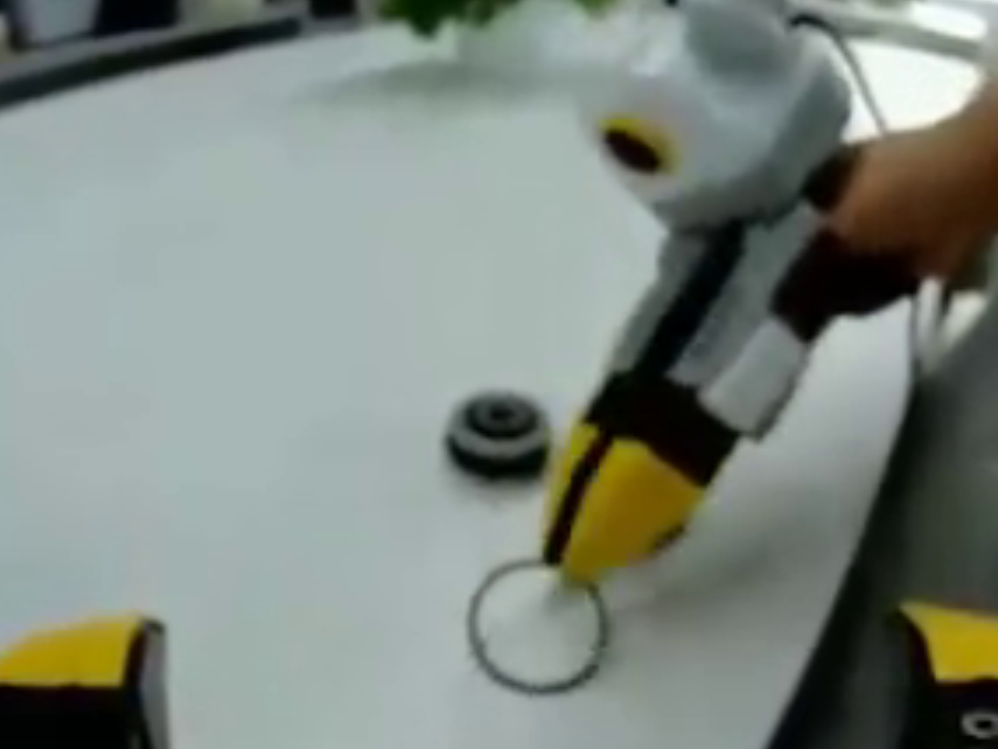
the wheel measured width (millimetres): 40
the wheel depth (millimetres): 292
